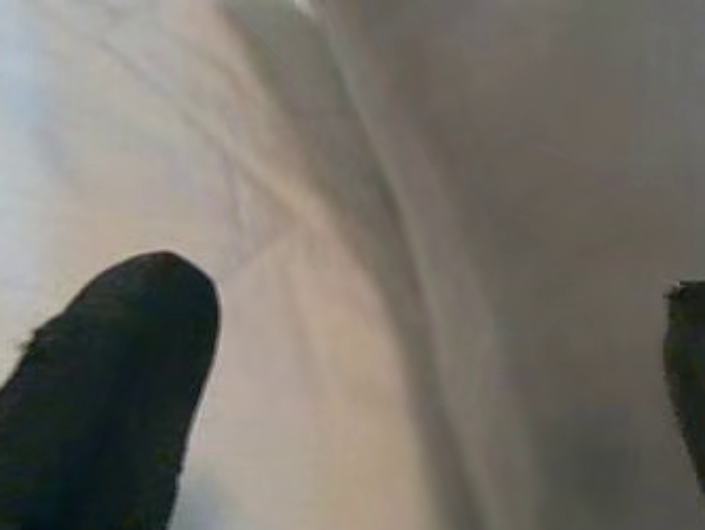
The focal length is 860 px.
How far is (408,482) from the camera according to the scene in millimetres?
223

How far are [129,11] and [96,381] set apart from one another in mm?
240

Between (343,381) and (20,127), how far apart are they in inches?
4.63

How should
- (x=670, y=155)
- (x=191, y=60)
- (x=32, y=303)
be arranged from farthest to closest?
(x=191, y=60), (x=32, y=303), (x=670, y=155)

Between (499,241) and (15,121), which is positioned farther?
(15,121)

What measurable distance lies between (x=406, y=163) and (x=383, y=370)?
60 mm

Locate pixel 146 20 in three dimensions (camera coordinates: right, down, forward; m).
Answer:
(-0.069, -0.082, 0.286)

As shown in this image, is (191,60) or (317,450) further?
(191,60)

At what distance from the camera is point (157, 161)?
255 mm

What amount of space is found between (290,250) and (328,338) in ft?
0.099

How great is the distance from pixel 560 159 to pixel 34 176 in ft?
0.471

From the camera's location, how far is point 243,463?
0.213 meters

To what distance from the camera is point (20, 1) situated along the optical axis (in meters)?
0.274

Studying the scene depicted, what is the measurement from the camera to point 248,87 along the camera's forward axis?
0.284 meters

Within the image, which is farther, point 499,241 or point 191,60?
point 191,60

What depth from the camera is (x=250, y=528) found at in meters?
0.205

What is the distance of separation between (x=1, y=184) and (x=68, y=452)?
0.616 ft

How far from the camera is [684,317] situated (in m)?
0.098

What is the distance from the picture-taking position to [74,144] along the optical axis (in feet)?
0.817

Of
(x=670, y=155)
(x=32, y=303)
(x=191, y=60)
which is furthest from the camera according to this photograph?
(x=191, y=60)

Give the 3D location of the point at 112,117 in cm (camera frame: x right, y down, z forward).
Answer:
(-7.3, -4.5, 25.9)

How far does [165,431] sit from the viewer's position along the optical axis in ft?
0.274

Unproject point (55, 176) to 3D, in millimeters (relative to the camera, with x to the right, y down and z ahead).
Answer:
(-83, -25, 241)
